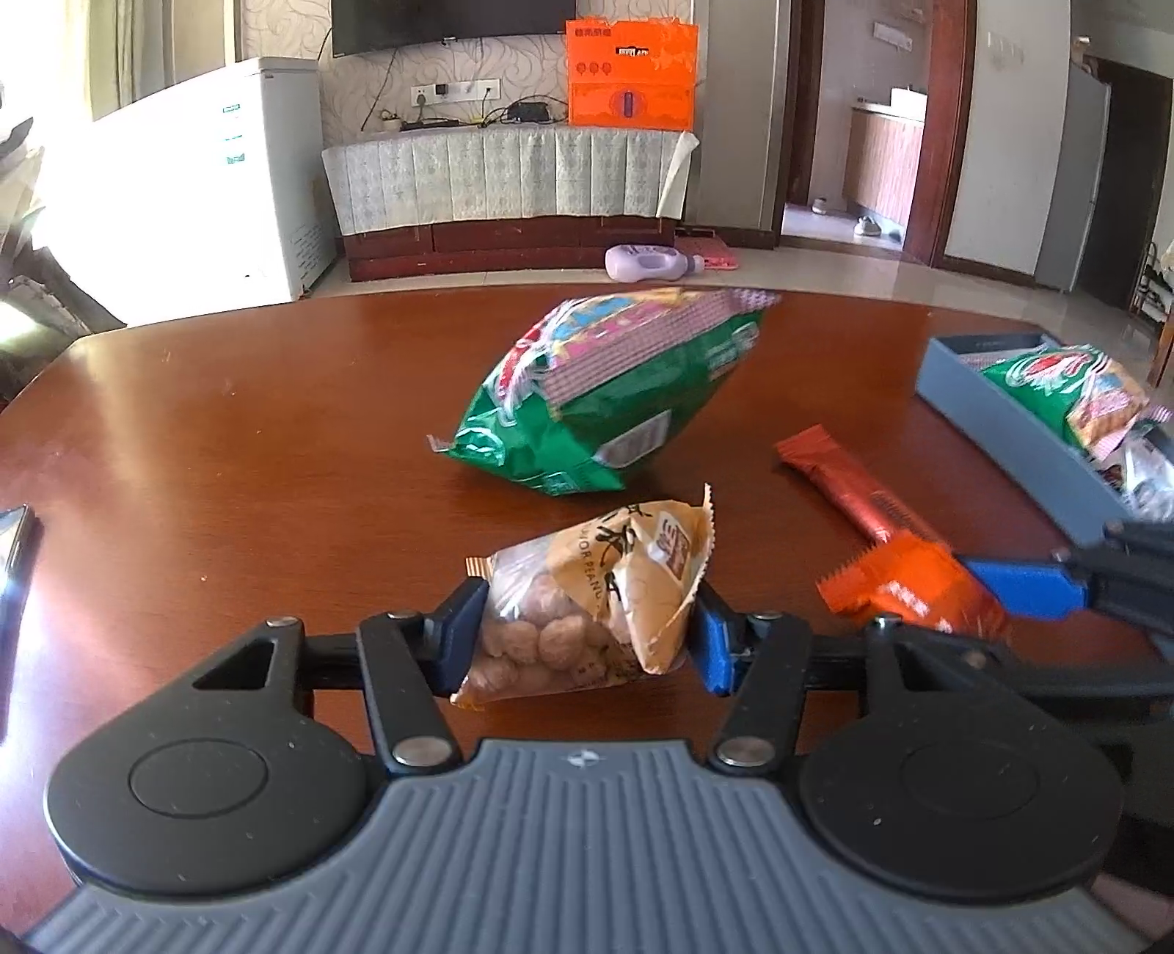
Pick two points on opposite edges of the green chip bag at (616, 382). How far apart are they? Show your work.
Real span ≈ 6.8 cm
Edges: (545, 317), (674, 435)
Span in the image = sqrt((674 - 545)^2 + (435 - 317)^2) = 175 px
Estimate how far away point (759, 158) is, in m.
1.954
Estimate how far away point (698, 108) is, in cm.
181.5
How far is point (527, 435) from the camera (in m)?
0.225
